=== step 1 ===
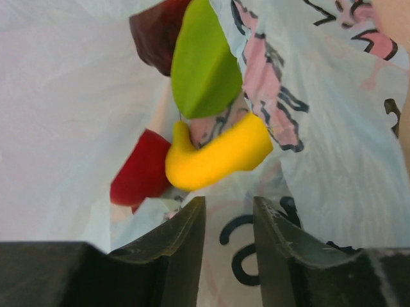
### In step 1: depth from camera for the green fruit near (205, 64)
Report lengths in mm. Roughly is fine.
190mm.

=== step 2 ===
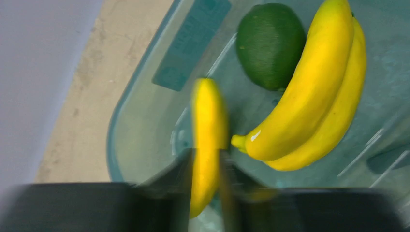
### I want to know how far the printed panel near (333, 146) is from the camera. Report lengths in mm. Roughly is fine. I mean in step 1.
101mm.

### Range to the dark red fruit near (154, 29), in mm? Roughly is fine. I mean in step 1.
226mm.

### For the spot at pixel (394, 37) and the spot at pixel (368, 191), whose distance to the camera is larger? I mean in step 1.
The spot at pixel (394, 37).

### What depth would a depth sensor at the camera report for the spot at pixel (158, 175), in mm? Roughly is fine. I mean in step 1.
241mm.

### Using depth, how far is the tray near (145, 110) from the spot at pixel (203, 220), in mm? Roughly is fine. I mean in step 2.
158mm.

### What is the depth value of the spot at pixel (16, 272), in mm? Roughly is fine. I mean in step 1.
33mm.

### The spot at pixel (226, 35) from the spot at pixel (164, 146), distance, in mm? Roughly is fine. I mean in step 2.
176mm.

